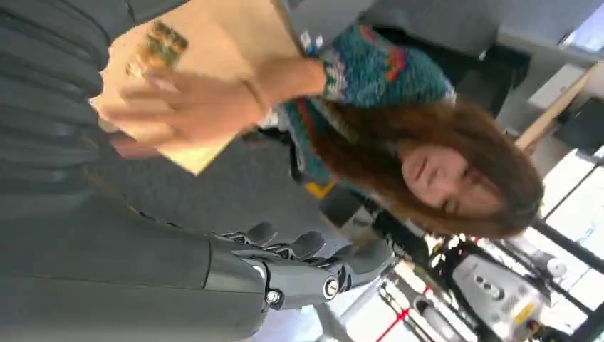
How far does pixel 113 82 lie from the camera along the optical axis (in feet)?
1.37

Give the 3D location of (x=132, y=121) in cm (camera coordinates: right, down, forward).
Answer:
(-25.3, -7.7, 45.5)

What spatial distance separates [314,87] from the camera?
0.56 meters

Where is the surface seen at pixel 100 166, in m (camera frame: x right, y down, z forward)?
(-0.821, -0.028, 1.246)

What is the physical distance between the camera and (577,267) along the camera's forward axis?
12.098 feet

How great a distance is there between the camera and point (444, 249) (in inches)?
63.82

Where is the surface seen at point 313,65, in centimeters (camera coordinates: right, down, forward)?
(2.0, -19.2, 54.7)

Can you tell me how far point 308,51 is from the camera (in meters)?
0.58

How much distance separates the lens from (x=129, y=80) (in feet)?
1.40

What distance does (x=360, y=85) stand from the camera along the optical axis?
0.59m

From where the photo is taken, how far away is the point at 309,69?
54.0cm

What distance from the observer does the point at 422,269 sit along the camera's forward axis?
1662 mm

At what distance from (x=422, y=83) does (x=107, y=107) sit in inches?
21.30
